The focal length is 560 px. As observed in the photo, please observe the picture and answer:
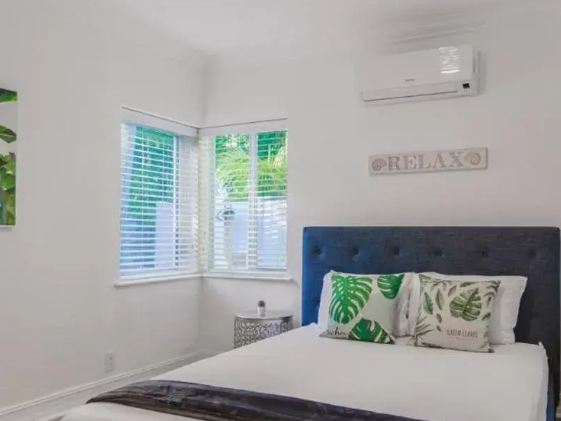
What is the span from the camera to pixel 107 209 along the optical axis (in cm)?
392

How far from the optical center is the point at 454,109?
368cm

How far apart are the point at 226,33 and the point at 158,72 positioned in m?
0.59

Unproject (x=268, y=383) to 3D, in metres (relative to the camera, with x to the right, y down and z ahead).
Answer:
(-0.04, 0.70, 2.23)

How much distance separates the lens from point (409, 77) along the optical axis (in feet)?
12.1

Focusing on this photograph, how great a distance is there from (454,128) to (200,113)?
2153 mm

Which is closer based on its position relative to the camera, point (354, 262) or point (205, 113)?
point (354, 262)

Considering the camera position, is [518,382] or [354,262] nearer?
[518,382]

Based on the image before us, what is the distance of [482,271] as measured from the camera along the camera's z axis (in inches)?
133

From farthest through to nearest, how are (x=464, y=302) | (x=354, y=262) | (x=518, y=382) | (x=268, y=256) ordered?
1. (x=268, y=256)
2. (x=354, y=262)
3. (x=464, y=302)
4. (x=518, y=382)

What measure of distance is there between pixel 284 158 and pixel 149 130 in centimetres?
105

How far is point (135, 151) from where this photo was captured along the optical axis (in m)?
4.27

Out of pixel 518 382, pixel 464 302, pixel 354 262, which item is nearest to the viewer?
pixel 518 382

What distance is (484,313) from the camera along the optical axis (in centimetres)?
291

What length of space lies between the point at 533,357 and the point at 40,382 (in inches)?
111

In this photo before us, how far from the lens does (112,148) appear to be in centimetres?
395

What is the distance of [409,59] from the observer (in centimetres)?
369

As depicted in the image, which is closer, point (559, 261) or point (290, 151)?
point (559, 261)

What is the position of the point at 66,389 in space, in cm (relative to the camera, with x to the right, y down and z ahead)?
(-132, 113, 359)

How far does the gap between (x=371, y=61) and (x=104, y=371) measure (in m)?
2.78

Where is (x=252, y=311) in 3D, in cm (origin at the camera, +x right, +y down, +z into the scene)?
(-20, 81, 447)

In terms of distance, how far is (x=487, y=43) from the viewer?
11.8 ft

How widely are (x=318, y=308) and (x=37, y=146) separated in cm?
203
